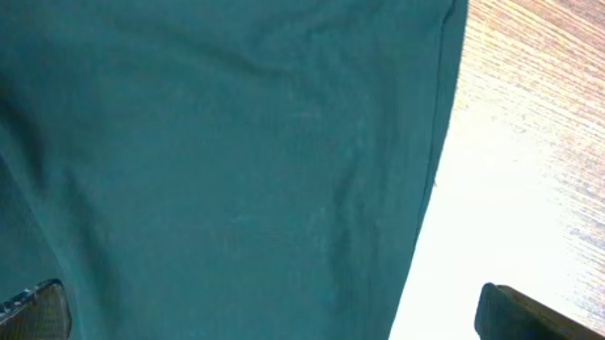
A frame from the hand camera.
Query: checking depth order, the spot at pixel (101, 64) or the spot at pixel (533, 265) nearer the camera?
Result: The spot at pixel (101, 64).
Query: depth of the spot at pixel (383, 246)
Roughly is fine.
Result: ~11 inches.
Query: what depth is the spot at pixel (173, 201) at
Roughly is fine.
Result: ~10 inches.
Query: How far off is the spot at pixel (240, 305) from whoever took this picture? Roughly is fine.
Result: ~10 inches.
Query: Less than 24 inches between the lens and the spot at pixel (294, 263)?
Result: Yes.
